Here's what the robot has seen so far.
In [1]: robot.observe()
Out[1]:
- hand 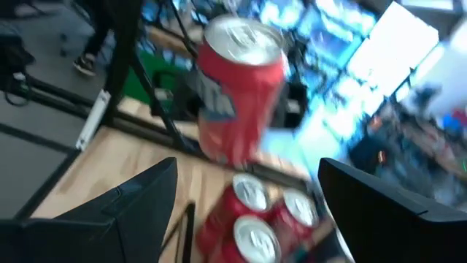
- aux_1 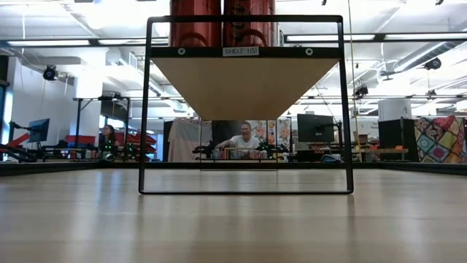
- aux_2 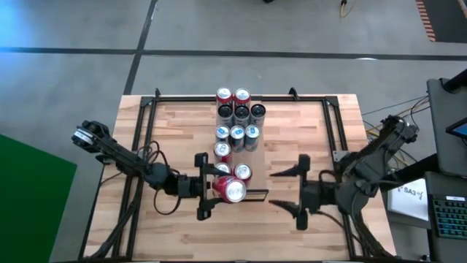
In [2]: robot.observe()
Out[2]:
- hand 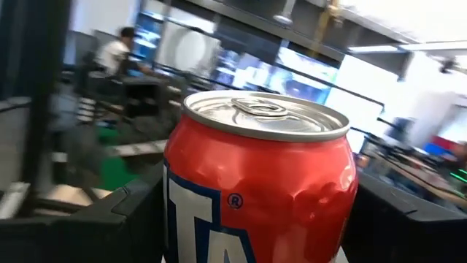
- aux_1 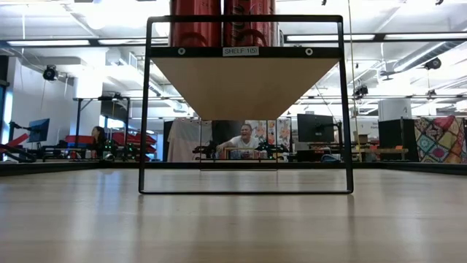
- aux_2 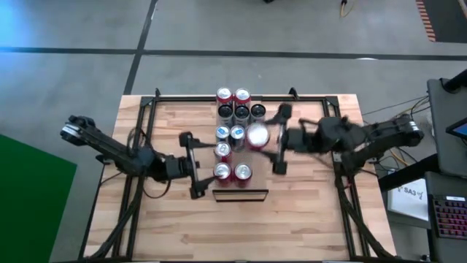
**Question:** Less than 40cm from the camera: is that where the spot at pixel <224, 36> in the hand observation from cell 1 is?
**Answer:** Yes.

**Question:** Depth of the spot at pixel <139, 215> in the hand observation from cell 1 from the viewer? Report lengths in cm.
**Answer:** 6.9cm.

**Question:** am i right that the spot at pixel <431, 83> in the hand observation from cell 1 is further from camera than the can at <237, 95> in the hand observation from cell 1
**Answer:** Yes.

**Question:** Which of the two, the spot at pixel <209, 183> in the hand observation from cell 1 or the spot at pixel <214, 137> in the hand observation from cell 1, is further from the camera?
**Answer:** The spot at pixel <209, 183> in the hand observation from cell 1.

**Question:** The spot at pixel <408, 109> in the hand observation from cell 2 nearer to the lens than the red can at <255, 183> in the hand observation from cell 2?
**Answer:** No.

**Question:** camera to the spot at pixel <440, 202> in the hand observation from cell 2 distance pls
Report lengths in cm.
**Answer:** 248.2cm.

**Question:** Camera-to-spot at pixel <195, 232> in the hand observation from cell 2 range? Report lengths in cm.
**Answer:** 6.4cm.

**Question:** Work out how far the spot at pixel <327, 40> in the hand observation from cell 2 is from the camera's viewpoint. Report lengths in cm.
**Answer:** 389.3cm.

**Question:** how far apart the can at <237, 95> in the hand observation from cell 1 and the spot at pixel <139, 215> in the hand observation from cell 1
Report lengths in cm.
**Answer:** 13.6cm.

